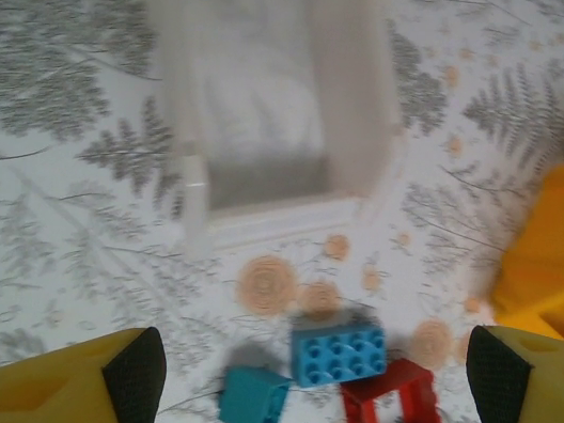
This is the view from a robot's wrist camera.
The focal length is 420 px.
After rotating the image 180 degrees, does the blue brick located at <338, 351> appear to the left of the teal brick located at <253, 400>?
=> Yes.
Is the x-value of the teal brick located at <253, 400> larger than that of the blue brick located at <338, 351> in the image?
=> No.
